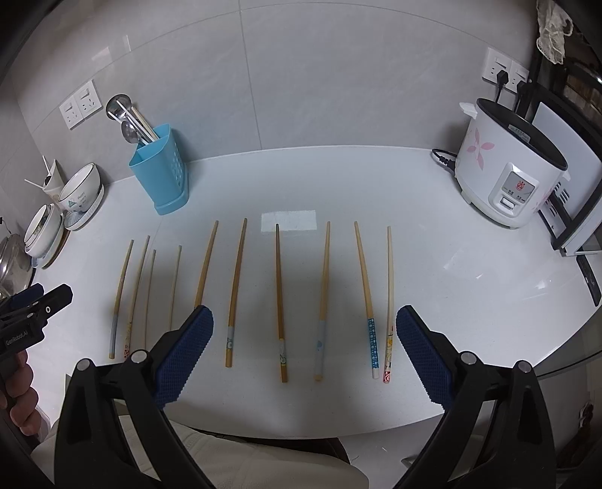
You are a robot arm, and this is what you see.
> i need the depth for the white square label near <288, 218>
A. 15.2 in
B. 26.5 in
A. 15.2 in
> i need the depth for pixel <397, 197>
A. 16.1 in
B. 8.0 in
A. 16.1 in
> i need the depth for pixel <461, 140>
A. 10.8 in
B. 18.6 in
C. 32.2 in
B. 18.6 in
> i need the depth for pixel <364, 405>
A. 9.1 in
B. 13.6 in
A. 9.1 in
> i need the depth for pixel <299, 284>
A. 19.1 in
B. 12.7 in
B. 12.7 in
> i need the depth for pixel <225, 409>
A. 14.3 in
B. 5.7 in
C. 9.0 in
C. 9.0 in
